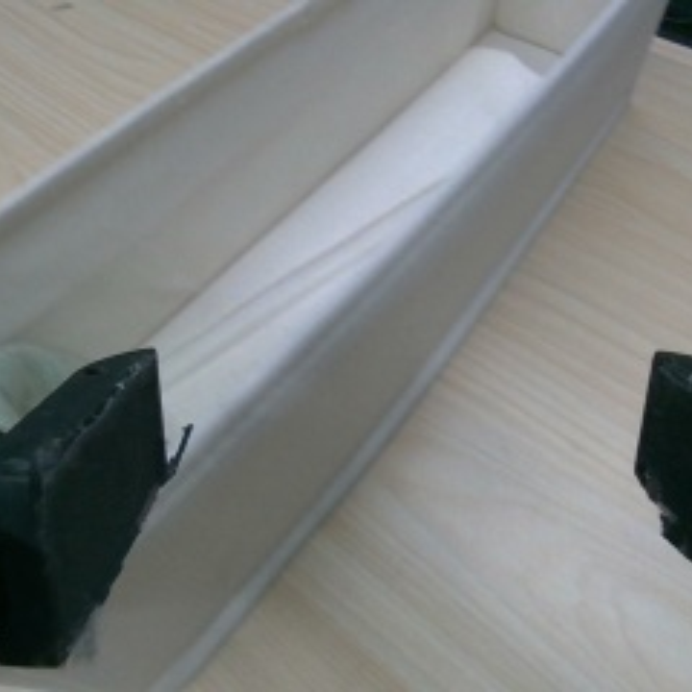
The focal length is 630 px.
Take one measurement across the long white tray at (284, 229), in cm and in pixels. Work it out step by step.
Actual size ≈ 14.9 cm
Edges: (134, 114), (373, 457)
Size in pixels = √((373 - 134)² + (457 - 114)²) = 418 px
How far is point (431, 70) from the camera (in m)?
0.36
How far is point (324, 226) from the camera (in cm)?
30.7
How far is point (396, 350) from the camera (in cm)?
21.6
